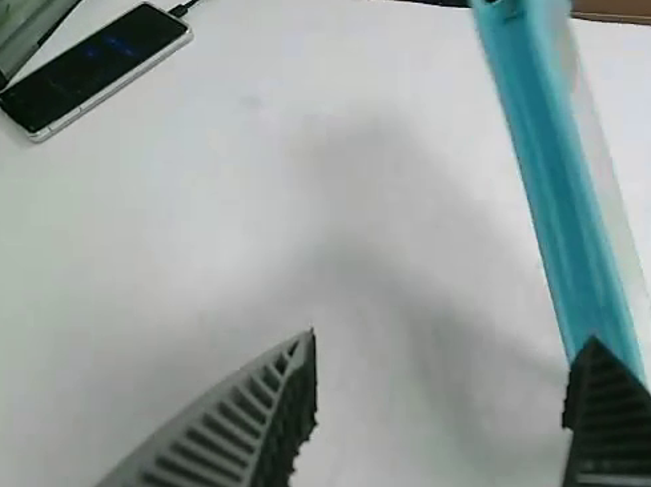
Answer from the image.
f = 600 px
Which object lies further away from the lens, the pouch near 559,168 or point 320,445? point 320,445
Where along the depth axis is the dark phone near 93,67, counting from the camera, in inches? 21.3 inches
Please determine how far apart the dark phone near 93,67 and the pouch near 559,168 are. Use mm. 459 millimetres
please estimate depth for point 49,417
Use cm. 35.6 centimetres
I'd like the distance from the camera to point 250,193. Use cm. 43.4 centimetres
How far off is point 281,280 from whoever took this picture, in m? 0.387 metres
